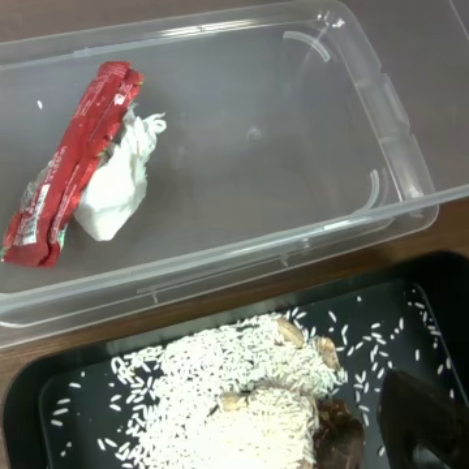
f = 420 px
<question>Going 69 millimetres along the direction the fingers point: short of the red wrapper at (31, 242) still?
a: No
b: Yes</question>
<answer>b</answer>
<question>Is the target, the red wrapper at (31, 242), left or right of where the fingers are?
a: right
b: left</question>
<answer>b</answer>
